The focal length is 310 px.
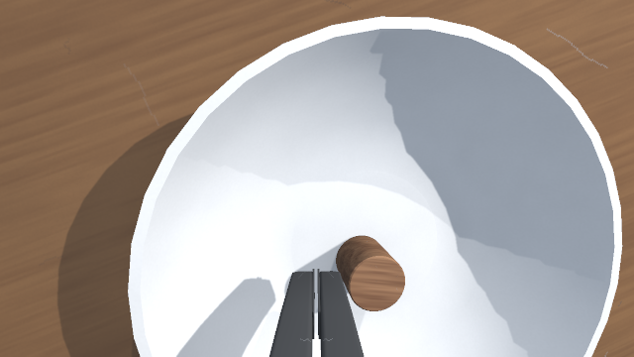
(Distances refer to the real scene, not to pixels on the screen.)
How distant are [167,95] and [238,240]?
59mm

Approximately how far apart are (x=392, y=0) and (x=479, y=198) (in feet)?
0.284

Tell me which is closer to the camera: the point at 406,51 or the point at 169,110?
the point at 406,51

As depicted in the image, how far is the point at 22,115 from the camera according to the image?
109 millimetres

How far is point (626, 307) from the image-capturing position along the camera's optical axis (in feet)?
0.524

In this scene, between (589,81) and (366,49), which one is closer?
(366,49)

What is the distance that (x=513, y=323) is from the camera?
125 mm

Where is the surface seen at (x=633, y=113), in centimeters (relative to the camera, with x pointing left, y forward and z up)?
(-14.6, 14.4, 3.0)

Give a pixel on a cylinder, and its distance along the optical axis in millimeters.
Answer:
[369,274], 107 millimeters

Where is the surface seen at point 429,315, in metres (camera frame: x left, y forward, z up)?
(-0.049, 0.137, -0.060)

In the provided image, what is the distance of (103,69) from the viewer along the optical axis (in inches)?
4.36

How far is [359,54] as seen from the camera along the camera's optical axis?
3.59 inches

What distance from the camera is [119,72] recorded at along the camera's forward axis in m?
0.112

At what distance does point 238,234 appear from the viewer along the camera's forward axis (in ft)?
0.377

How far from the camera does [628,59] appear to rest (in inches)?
5.49

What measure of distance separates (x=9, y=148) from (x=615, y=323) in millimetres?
280

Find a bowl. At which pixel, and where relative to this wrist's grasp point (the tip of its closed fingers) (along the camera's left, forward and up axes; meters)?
(396, 174), offset (-0.033, 0.021, 0.037)

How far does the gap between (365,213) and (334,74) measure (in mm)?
58

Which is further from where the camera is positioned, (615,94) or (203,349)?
(615,94)
